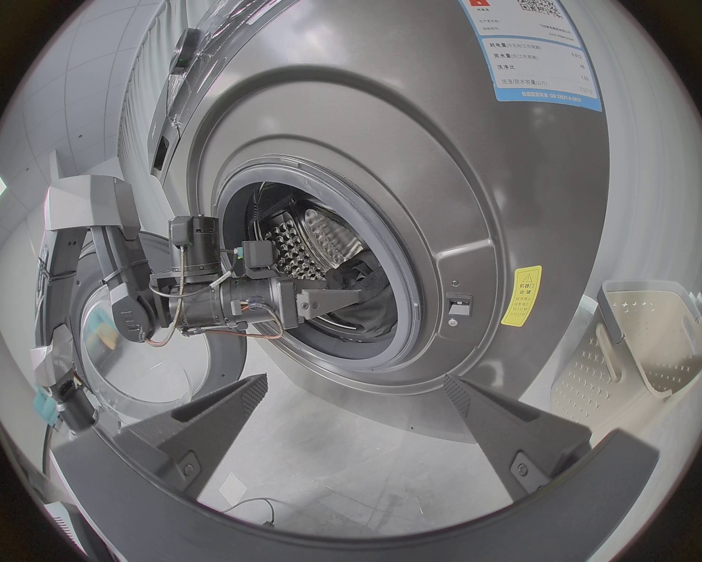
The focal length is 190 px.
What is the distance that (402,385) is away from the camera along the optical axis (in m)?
0.268

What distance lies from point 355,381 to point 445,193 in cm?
34.4

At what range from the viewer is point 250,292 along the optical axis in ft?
0.624

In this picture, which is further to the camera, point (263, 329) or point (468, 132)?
point (263, 329)

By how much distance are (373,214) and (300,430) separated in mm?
660

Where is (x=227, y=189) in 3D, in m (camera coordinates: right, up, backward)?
(-0.143, 0.106, -0.184)

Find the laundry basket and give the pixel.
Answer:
(643, 329)

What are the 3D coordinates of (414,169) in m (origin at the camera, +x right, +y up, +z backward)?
(0.039, 0.069, -0.103)

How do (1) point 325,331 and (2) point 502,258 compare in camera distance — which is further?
(1) point 325,331

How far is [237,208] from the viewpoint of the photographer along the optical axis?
23.2 cm

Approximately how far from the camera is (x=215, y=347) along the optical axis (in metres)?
0.327

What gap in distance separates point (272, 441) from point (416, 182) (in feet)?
2.460

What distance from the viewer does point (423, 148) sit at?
3.62 inches

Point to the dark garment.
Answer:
(368, 293)

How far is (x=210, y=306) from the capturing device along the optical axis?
17.1 cm

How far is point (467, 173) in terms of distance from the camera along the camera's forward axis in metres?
0.088

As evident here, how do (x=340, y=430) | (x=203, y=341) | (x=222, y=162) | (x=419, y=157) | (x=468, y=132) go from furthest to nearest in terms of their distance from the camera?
(x=340, y=430)
(x=203, y=341)
(x=222, y=162)
(x=419, y=157)
(x=468, y=132)

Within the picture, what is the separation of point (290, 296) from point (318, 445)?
0.534 m

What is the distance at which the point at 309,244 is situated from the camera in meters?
0.578

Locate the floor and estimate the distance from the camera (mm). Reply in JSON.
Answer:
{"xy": [328, 454], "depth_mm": 414}
